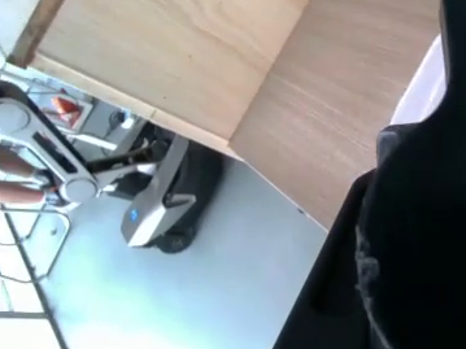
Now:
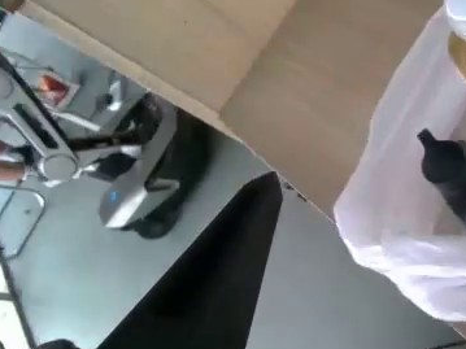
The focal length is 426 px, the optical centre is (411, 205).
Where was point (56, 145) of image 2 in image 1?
[75, 170]
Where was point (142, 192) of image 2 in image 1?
[160, 209]
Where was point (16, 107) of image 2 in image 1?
[34, 135]
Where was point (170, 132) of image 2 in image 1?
[183, 149]
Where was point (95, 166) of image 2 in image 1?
[114, 186]
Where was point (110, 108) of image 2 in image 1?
[123, 126]
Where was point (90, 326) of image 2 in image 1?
[122, 340]
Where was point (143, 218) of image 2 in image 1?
[164, 234]
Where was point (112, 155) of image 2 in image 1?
[129, 174]
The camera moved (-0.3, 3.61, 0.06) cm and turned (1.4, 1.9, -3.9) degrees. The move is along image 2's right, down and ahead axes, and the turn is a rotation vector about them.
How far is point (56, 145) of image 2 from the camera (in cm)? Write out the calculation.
In image 1: (75, 170)
Lens distortion: too large to triangulate
Estimated depth ≈ 144.8 cm
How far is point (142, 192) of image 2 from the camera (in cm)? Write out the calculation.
In image 1: (160, 209)
Lens distortion: small
Without the rotation = (160, 209) rotated by (-1.4, -1.9, 3.9) degrees = (141, 202)
Parallax in y = 202 − 192 = 10 px
Pixels from centre = 202 − 205 = -3 px
Depth = (focal length × move down − pixels from centre × move ahead) / parallax = (426 × 3.61 − (-3) × 0.06) / 10 = (1537.86 − (-0.18)) / 10 = 1538.04 / 10 = 153.8 cm
